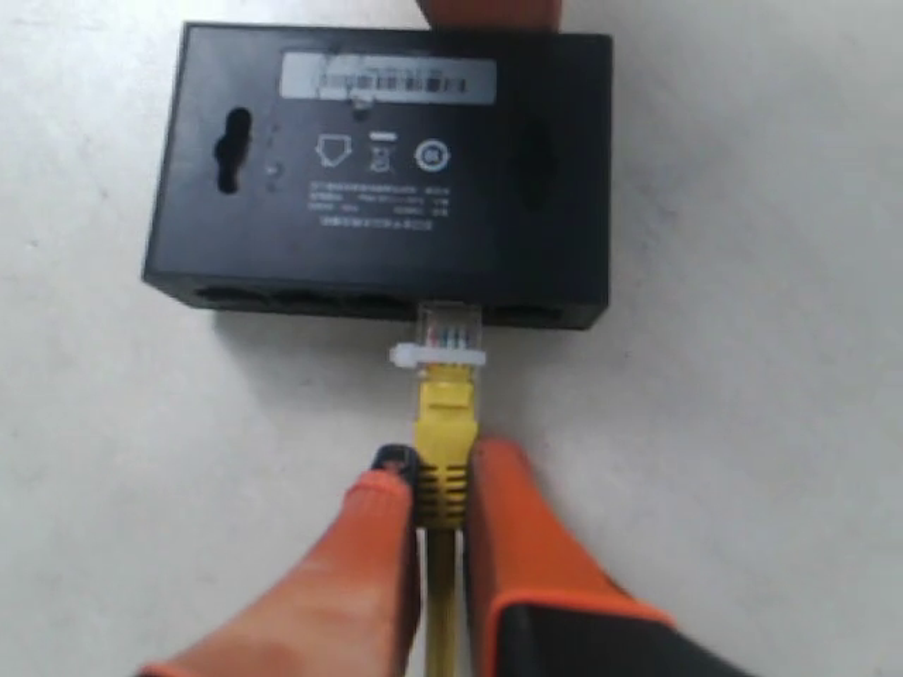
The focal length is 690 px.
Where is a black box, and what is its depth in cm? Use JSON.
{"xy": [353, 172], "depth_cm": 12.6}
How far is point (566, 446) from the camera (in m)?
0.142
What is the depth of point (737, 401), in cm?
14.2
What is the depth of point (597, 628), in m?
0.067
